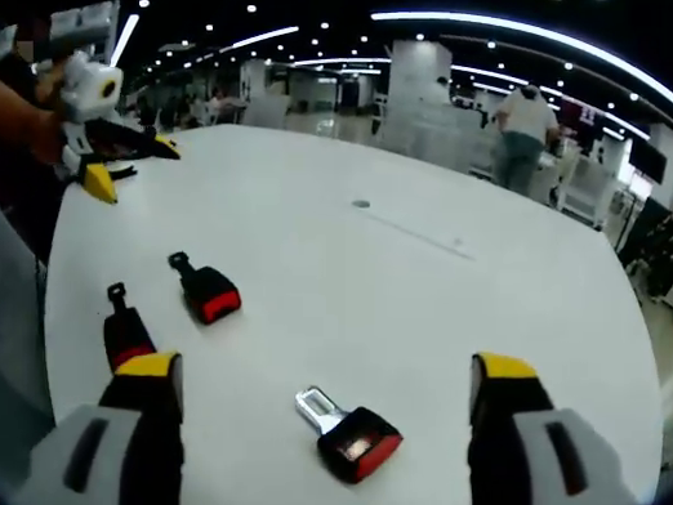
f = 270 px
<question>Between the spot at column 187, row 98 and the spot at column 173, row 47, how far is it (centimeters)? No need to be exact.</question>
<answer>It's about 142 cm.</answer>
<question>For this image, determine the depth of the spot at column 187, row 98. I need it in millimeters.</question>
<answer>Depth: 4845 mm.</answer>
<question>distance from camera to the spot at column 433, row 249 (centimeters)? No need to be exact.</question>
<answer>The depth is 44 cm.</answer>
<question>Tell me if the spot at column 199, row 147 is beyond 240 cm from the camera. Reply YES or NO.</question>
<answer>NO</answer>
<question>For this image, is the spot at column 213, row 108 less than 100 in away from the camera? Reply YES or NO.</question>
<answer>NO</answer>
